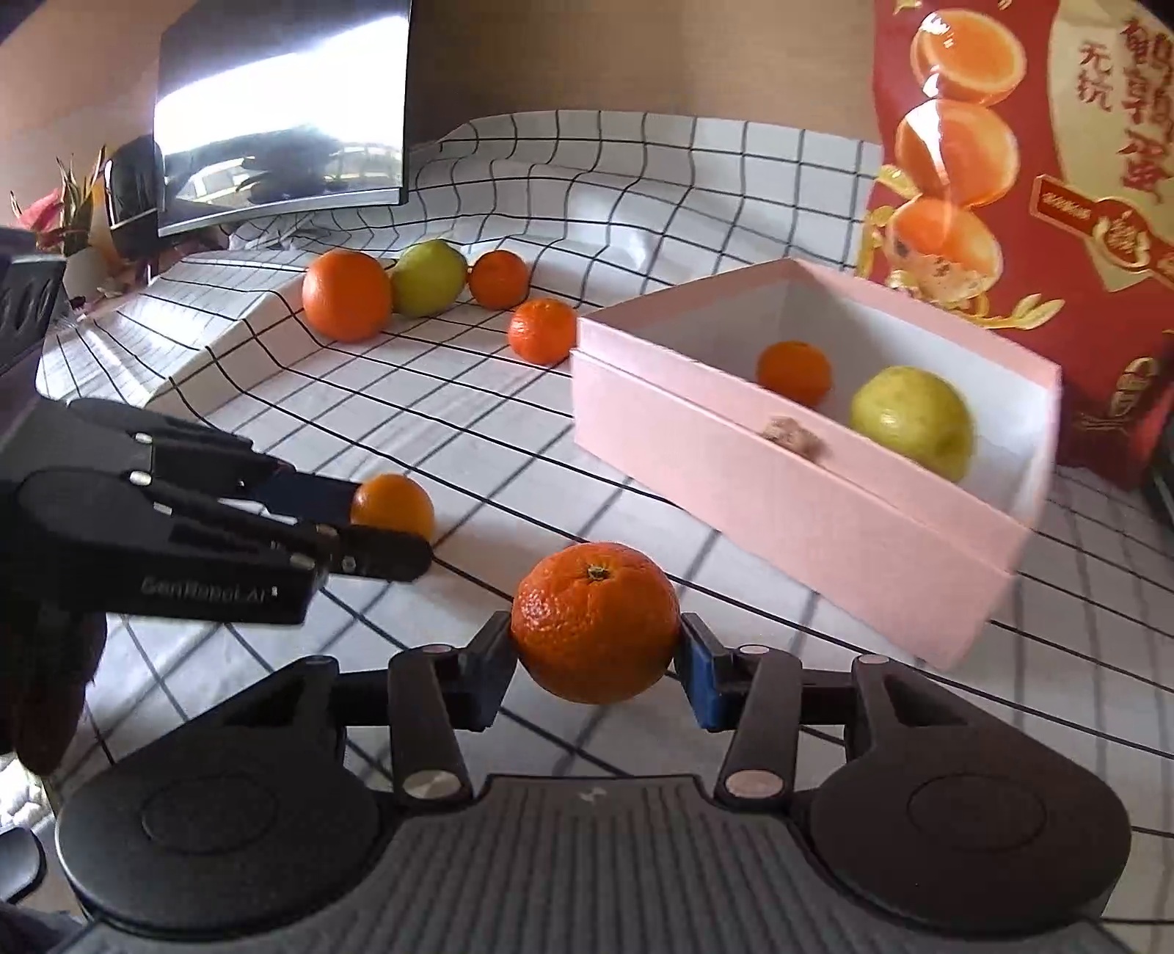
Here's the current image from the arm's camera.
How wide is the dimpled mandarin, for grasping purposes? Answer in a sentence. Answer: Measured across, the dimpled mandarin comes to 38 millimeters.
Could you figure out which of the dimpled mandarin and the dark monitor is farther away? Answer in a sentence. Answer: Of the dimpled mandarin and the dark monitor, the more remote from the camera is the dark monitor.
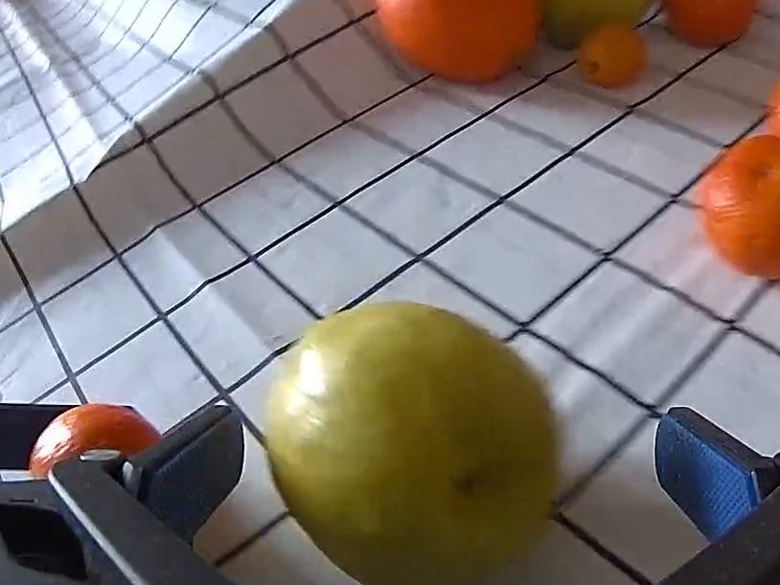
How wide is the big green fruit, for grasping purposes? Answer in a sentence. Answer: Measured across, the big green fruit comes to 63 millimeters.
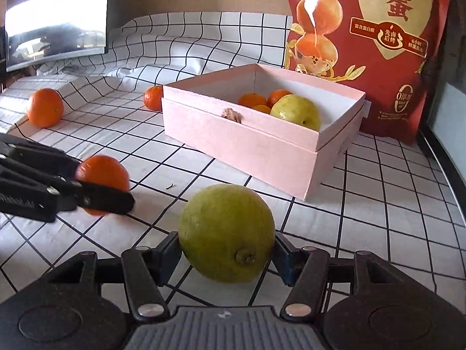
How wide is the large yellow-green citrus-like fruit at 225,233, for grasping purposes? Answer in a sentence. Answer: Measured across, the large yellow-green citrus-like fruit at 225,233 comes to 49 millimeters.
